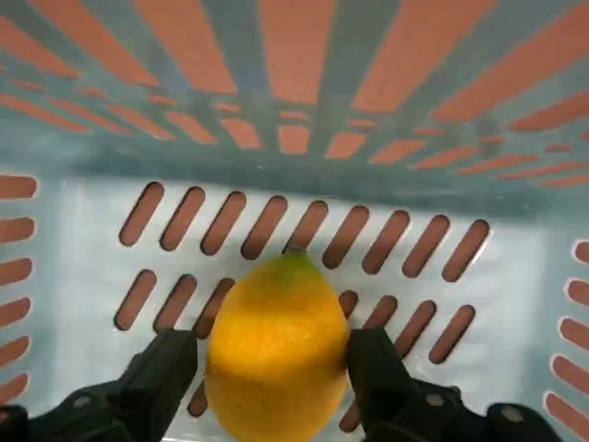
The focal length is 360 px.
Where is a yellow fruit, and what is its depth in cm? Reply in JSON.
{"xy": [274, 384], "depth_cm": 11.5}
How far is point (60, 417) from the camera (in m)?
0.084
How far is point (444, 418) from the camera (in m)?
0.083
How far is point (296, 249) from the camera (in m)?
0.189
